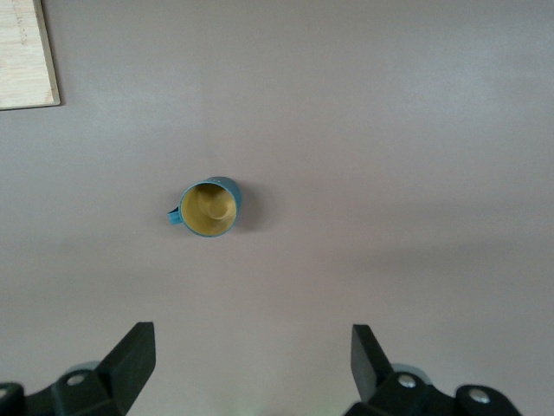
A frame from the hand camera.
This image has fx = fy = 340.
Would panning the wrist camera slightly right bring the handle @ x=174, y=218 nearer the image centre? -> no
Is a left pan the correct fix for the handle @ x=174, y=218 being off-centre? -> yes
